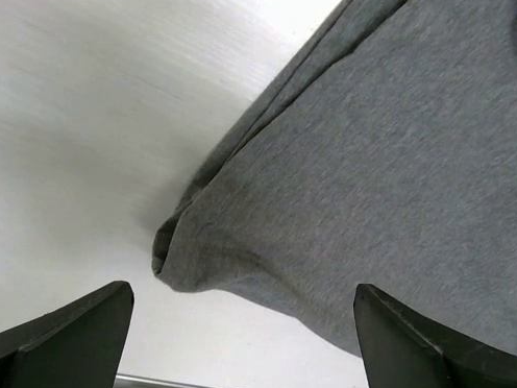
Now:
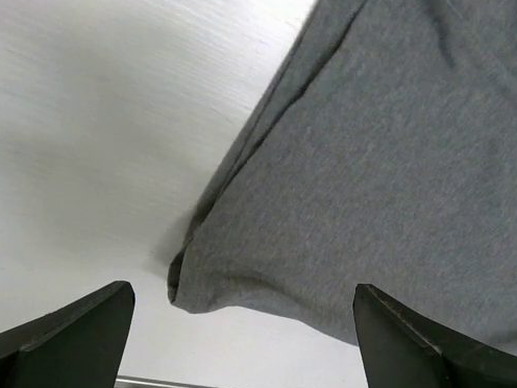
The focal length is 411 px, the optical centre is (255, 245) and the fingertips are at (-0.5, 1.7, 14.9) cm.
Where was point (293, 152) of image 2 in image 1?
[325, 120]
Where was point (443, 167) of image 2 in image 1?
[476, 170]
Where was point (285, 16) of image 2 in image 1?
out of view
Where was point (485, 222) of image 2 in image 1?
[506, 241]
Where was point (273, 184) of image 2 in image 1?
[295, 154]
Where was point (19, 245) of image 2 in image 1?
[20, 236]
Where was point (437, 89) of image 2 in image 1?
[493, 77]
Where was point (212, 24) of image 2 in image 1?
out of view
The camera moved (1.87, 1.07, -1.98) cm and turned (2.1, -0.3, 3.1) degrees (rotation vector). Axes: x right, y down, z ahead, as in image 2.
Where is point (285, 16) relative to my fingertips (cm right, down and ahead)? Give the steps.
Same point in image 1: out of view, so can't triangulate
Depth ≈ 19.3 cm
Right of the camera = (x − centre x) × depth / focal length = (285 − 255) × 19.3 / 411 = 1.4 cm
Down from the camera = (y − centre y) × depth / focal length = (16 − 245) × 19.3 / 411 = -10.8 cm
From the fingertips = (right, down, depth) − fingertips = (1.4, -10.8, 19.3) − (-0.5, 1.7, 14.9) = (1.9, -12.5, 4.4) cm
Would the fingertips close on that exact spot? no
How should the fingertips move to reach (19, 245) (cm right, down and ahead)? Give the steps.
Same point in image 1: (20, 236)
Lens distortion: small
Corrected for the turn = (20, 236) rotated by (-2.1, 0.3, -3.1) degrees = (23, 264)
Disparity in y = 264 − 245 = 19 px
Pixels from centre = 264 − 245 = 19 px
Depth = (focal length × move down − pixels from centre × move ahead) / disparity = (411 × 1.07 − 19 × (-1.98)) / 19 = (439.77 − (-37.62)) / 19 = 477.39 / 19 = 25.1 cm
Right of the camera ≈ -14.6 cm
Down from the camera ≈ 0.0 cm
From the fingertips = (right, down, depth) − fingertips = (-14.6, 0.0, 25.1) − (-0.5, 1.7, 14.9) = (-14.1, -1.7, 10.2) cm
Would the fingertips close on that exact spot? no
